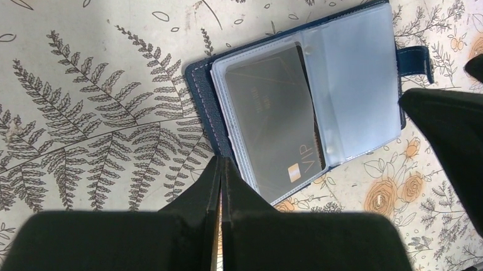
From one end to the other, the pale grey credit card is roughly 0.082 m.
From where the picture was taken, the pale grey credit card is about 0.153 m away.
